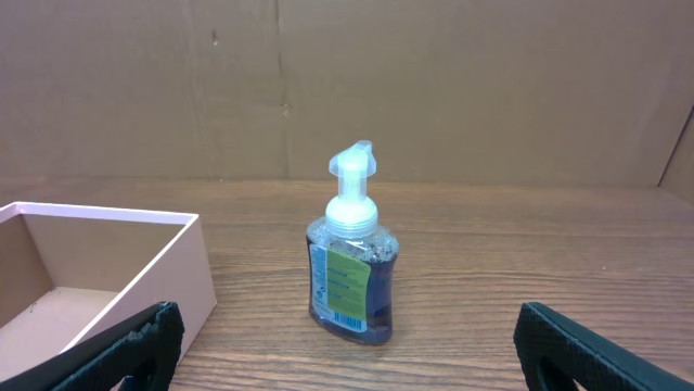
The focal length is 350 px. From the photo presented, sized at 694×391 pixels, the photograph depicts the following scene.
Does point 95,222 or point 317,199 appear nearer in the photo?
point 95,222

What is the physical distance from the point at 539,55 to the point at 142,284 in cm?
59.5

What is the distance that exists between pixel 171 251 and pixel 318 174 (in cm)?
38.3

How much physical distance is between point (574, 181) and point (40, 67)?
922 millimetres

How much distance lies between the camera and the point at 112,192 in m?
0.585

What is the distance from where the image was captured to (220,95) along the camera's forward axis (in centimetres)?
57.6

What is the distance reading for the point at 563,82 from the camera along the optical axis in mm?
551

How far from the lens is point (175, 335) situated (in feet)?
0.309

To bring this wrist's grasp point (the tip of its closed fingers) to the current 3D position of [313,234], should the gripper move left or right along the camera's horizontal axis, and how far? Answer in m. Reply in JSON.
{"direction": "left", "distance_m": 0.025}

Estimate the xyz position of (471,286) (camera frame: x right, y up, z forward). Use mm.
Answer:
(139, -100, 383)

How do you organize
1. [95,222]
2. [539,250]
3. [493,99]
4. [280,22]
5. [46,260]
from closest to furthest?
[95,222] < [46,260] < [539,250] < [280,22] < [493,99]

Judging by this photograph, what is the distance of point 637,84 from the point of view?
548 millimetres

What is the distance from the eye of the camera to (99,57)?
1.814 feet

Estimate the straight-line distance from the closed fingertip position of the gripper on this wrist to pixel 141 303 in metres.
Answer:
0.201

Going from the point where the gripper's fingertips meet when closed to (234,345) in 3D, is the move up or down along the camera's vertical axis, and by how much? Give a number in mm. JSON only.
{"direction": "down", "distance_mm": 99}

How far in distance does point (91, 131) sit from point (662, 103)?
95.4 cm

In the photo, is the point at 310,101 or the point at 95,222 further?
the point at 310,101

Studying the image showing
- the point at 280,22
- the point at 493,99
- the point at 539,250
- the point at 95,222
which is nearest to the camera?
the point at 95,222

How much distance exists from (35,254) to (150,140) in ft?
1.005

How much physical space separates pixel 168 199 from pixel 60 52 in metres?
0.285

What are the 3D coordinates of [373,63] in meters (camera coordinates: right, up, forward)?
(0.046, 0.203, 0.548)

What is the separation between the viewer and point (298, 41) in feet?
1.761

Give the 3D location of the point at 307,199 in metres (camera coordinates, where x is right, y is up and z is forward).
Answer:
(-0.059, -0.008, 0.568)

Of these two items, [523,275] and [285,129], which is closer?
[523,275]

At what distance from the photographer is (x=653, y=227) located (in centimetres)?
50.0

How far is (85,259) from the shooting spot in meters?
0.350

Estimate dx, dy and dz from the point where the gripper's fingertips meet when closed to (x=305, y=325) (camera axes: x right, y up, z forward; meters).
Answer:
(-0.036, -0.089, 0.237)
